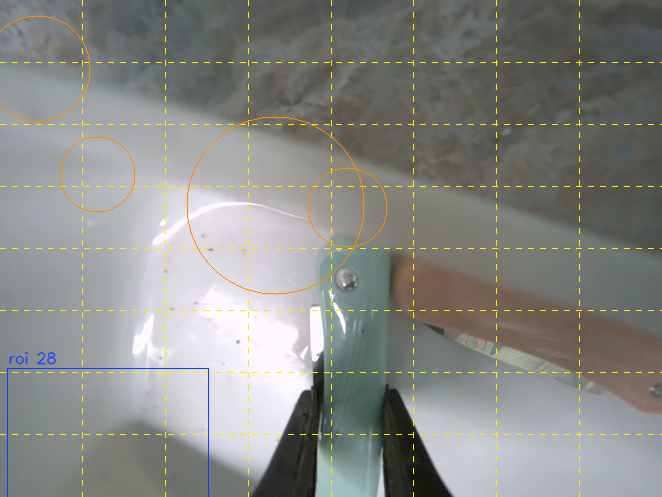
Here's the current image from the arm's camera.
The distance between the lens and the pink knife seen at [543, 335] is 8.7cm.
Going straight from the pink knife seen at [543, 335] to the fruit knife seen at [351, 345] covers 6.2cm.
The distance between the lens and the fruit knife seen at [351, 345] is 8.6cm.
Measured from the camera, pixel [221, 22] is 7.6cm away.
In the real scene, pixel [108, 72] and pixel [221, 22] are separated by 3.5cm, point to point.
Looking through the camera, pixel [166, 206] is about 8.7cm away.
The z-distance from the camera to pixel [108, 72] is 8.1cm.
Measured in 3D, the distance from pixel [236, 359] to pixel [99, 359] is 4.9cm.
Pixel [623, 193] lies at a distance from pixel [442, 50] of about 6.8cm.
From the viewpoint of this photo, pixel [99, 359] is 10.3cm away.
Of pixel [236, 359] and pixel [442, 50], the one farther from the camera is pixel [236, 359].
